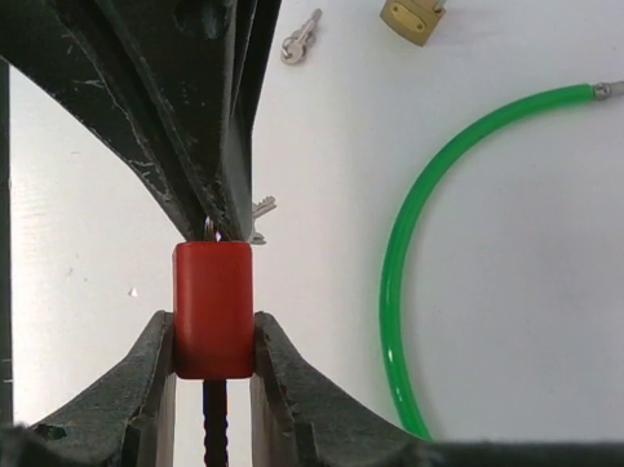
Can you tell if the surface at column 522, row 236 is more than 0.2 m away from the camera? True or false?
True.

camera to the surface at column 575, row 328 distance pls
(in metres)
0.358 m.

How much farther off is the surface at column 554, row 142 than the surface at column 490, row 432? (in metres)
0.065 m.

